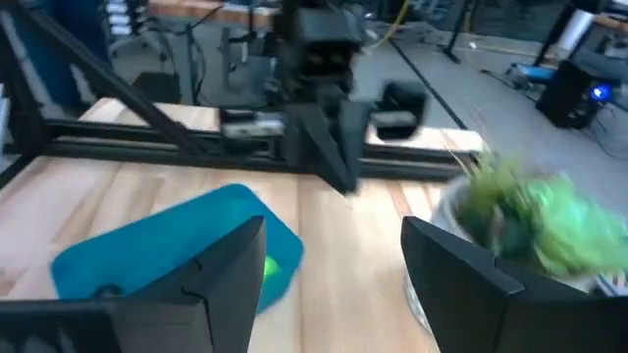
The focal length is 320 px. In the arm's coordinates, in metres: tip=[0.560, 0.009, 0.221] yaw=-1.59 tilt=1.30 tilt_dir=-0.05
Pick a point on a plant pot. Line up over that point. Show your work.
Plant pot: pixel (461, 184)
Where the gripper would land: below the image
Offset right in the image ≈ 0.142 m
Offset up in the image ≈ 0.163 m
Image right, in the arm's axes = (cos(yaw), sin(yaw)) = (cos(-1.59), sin(-1.59)) = (-0.019, -1.000)
Image up, in the arm's axes = (-sin(yaw), cos(yaw)) = (1.000, -0.019)
Move = offset right × image right + offset up × image up = 0.142 × (-0.019, -1.000) + 0.163 × (1.000, -0.019) = (0.160, -0.145) m
Goal = tip + move = (0.560, 0.009) + (0.160, -0.145) = (0.720, -0.136) m
Distance to move = √(0.160² + (-0.145)²) = 0.216 m
Lined up already (within 0.02 m)? 0.216 ≥ 0.02, so no
